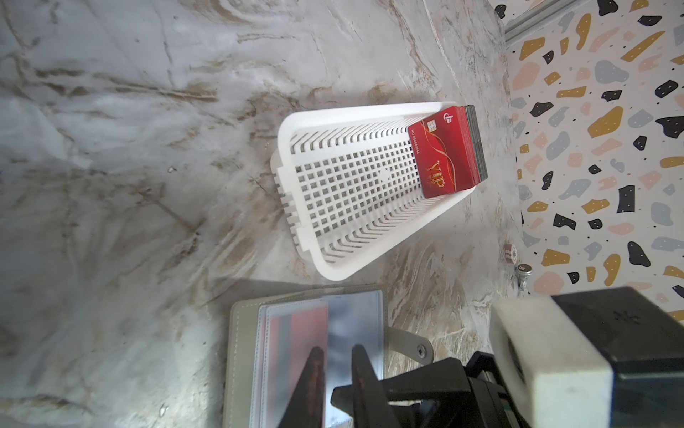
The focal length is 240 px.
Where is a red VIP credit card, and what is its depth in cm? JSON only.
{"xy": [445, 136], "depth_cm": 27.2}
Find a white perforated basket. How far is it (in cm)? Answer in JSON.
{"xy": [343, 162], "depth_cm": 22.1}
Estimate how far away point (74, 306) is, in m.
0.112
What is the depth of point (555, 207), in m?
0.580
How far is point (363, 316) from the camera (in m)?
0.216
